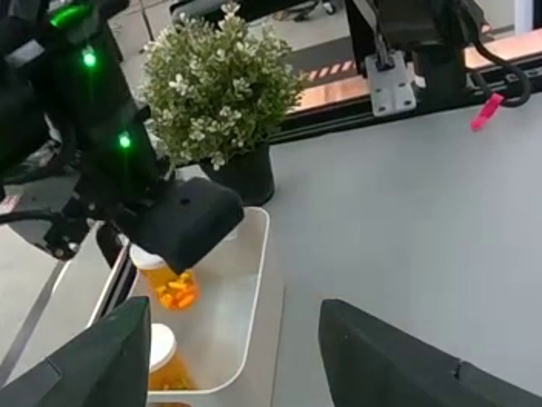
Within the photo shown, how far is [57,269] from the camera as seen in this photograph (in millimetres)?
2099

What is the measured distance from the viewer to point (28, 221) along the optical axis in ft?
0.97

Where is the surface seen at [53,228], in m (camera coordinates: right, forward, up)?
(-0.135, 0.292, -0.015)

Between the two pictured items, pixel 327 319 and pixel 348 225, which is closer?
pixel 327 319

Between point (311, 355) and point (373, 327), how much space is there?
33.5 cm

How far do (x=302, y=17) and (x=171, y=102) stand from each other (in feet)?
11.60

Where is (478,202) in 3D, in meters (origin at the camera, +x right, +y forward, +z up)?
(0.191, 0.504, 0.000)

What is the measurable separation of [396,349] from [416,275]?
0.39 m

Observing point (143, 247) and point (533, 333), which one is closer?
point (143, 247)

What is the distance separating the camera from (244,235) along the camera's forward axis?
18.55 inches

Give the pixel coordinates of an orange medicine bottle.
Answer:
[168,284]

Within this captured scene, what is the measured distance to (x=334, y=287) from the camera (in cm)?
46.3

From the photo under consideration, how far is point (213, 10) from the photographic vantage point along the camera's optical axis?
35.00 inches

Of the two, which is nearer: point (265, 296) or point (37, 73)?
point (37, 73)

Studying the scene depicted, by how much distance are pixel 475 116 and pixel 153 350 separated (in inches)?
17.95

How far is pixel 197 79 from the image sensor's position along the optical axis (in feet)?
1.59

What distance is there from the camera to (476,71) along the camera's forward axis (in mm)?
653

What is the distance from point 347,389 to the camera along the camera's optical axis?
0.09 meters
